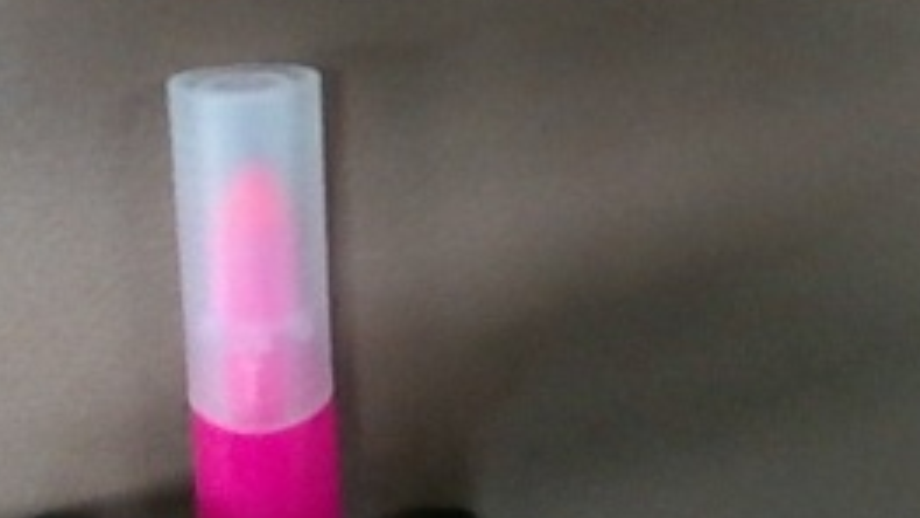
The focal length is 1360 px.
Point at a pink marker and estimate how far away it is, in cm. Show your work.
Location: (250, 120)
Edges: (199, 487), (338, 480)
Apparent span = sqrt((338 - 199)^2 + (487 - 480)^2) = 139 px
Actual span ≈ 1.4 cm
Distance = focal length * actual span / apparent span = 1360 * 1.4 / 139 = 13.7 cm
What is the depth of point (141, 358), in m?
0.141
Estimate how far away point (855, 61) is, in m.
0.139
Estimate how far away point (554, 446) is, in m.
0.145
